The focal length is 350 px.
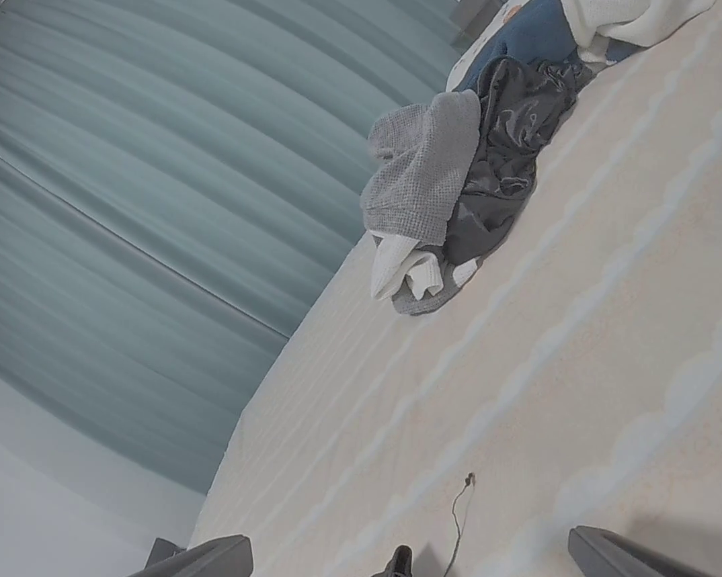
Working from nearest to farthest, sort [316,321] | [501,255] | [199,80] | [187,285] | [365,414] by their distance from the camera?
[501,255], [365,414], [316,321], [199,80], [187,285]

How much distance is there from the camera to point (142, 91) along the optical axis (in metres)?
1.380

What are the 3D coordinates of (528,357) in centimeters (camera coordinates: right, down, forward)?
(9.2, 3.5, 17.5)

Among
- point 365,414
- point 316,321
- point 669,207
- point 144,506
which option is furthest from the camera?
point 144,506

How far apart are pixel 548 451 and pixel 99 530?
2.758 m

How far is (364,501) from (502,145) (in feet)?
1.174

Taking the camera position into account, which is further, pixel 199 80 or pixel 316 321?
pixel 199 80

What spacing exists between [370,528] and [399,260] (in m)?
0.220

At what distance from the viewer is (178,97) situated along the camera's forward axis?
1.398m

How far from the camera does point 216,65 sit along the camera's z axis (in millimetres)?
1355

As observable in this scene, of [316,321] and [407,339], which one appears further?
[316,321]

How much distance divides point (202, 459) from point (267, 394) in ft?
5.055

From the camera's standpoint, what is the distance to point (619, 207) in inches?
6.97

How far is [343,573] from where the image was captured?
0.191 meters

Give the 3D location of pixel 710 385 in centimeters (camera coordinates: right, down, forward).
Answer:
(11.8, 2.7, 8.0)

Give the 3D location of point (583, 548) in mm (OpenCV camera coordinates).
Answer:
(57, 65, 62)

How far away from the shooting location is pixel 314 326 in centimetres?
101.0

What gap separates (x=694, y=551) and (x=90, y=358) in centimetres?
255.1

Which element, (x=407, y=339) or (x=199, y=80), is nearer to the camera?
(x=407, y=339)

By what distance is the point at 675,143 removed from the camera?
16.0cm

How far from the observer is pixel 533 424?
143 millimetres

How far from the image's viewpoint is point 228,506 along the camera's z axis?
678 millimetres

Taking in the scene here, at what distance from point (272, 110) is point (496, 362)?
60.43 inches
